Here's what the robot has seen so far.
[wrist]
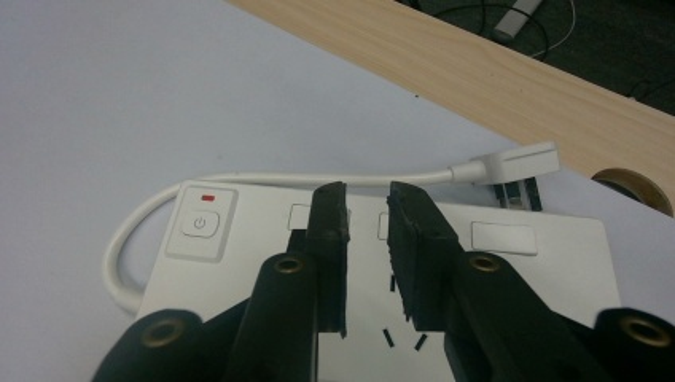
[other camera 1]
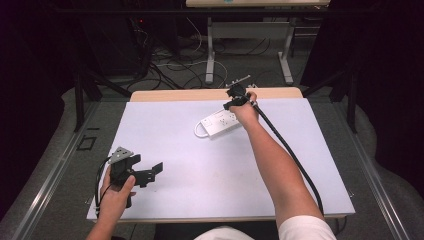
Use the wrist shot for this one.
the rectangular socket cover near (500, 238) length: 0.03m
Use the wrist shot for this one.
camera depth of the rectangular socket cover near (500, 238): 0.16m
